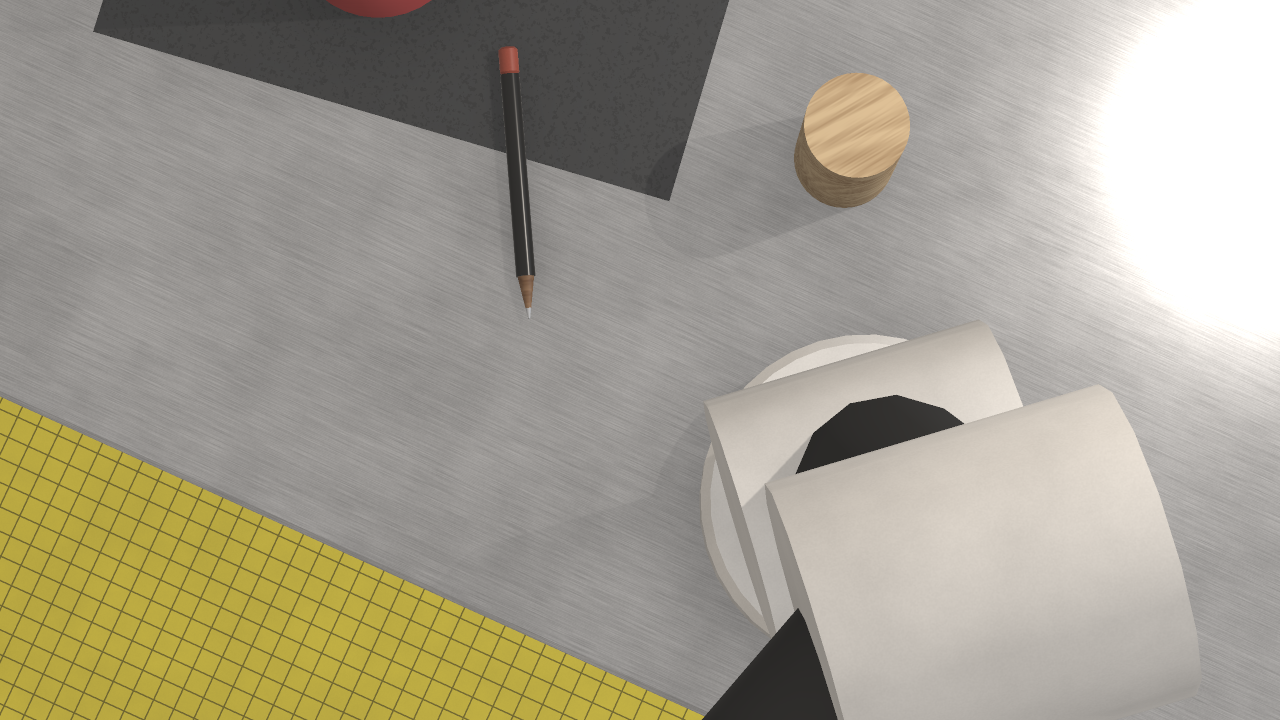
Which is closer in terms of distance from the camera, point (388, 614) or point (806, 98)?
point (806, 98)

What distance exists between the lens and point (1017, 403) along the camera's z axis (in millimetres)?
1409

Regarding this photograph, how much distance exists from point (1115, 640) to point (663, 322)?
45.4 centimetres

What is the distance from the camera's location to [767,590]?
1.408 meters

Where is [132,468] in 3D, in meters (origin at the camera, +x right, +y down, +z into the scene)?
(-0.313, 0.067, 2.269)

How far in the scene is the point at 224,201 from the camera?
1577 millimetres

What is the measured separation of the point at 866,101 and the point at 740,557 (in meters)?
0.197

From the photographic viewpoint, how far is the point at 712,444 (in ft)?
4.886

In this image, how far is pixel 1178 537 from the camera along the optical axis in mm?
1565

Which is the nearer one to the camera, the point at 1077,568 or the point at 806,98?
the point at 1077,568

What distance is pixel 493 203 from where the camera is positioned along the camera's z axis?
157.8cm

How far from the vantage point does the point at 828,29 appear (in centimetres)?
158.6

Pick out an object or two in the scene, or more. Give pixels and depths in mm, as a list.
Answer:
- cylinder [851, 139]: 1491 mm

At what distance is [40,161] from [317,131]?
120 millimetres

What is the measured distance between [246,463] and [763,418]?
10.25 inches

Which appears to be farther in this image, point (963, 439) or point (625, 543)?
point (625, 543)

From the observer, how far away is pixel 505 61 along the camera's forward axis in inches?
62.02

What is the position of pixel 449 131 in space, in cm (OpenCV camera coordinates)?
(-8.2, -9.8, 158.1)
